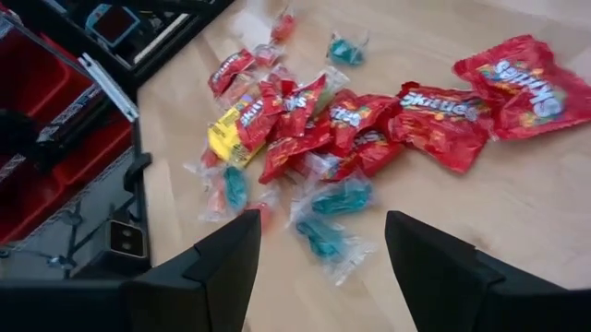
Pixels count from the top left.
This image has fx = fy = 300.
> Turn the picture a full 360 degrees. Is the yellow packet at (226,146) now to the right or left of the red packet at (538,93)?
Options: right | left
left
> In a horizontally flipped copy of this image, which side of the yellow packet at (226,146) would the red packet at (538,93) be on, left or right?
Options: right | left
left
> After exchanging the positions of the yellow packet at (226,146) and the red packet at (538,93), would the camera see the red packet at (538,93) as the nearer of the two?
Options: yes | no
no
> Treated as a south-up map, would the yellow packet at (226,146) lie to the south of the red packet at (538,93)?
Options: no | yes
no
